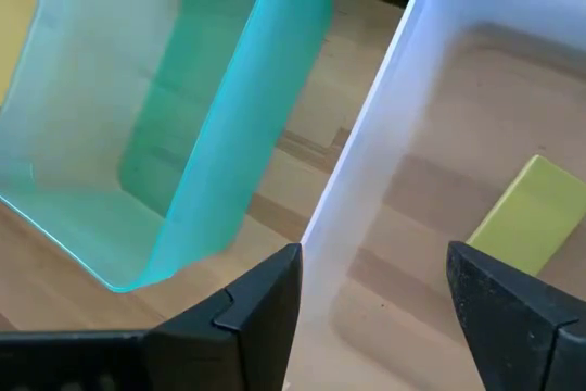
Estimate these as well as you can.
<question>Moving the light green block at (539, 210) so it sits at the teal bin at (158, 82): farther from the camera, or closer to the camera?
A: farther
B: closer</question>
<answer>A</answer>
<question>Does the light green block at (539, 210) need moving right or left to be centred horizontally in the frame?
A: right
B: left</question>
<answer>B</answer>
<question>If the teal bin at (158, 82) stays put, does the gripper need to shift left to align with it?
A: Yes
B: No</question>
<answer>A</answer>
